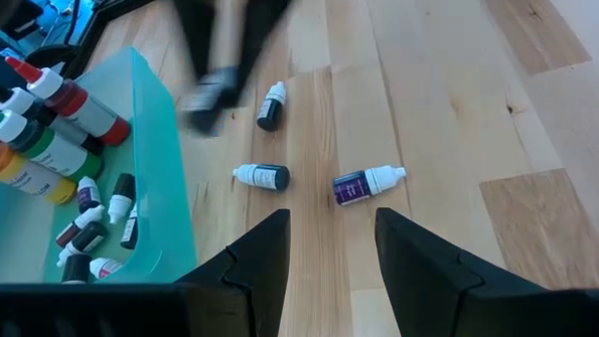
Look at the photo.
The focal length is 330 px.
From the camera, how far is the point at [496, 36]?
[A] 24.9 cm
[B] 6.9 cm
[C] 3.6 cm
[D] 13.1 cm
A
From the camera, how far is the point at [417, 77]?
[A] 7.3 cm
[B] 25.9 cm
[C] 13.7 cm
B
From the camera, how far is the point at [207, 125]?
[A] 8.8 cm
[B] 16.5 cm
[C] 4.7 cm
B
From the camera, how far is the point at [12, 42]?
[A] 168.3 cm
[B] 301.3 cm
B
